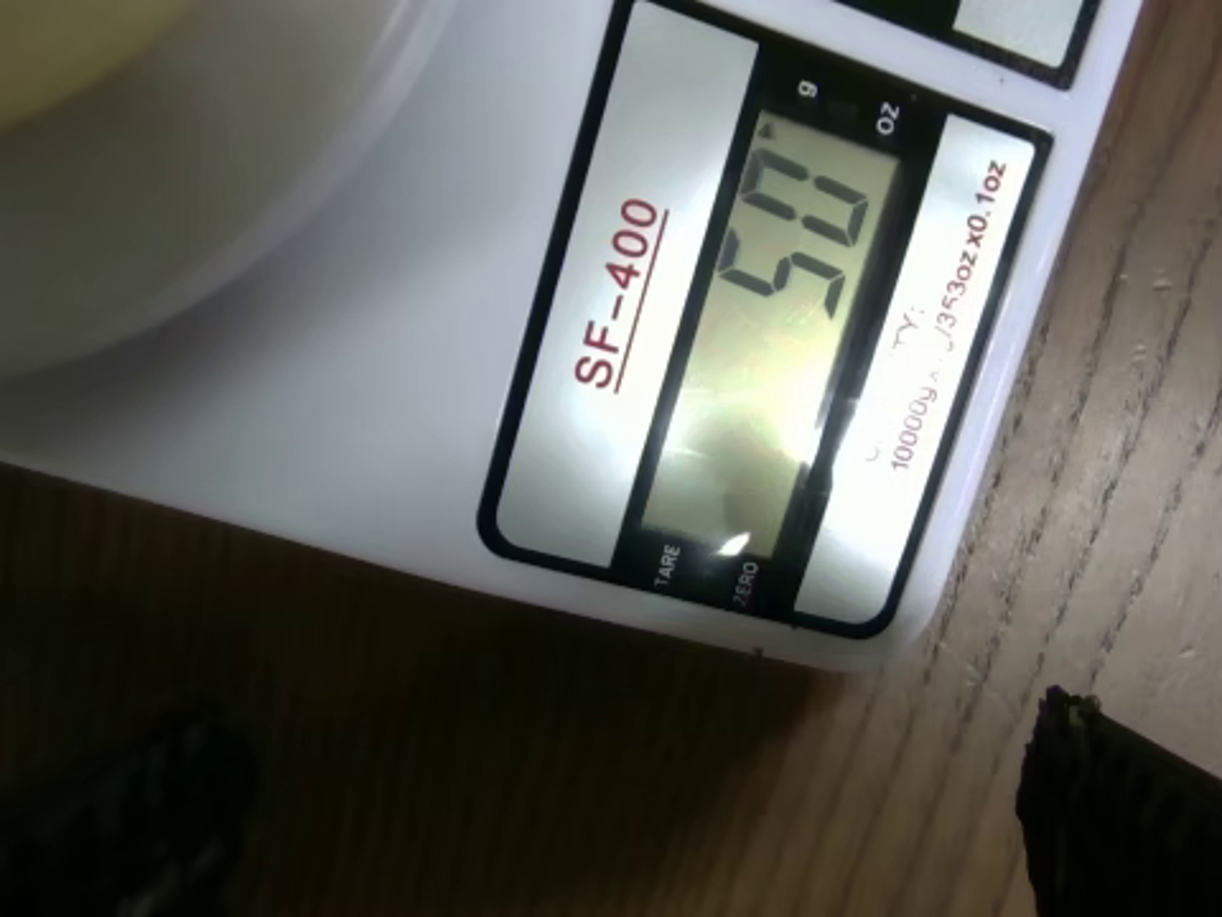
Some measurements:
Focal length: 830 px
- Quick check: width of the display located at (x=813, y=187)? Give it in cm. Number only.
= 1.8
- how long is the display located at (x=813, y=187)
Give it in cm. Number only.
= 5.2
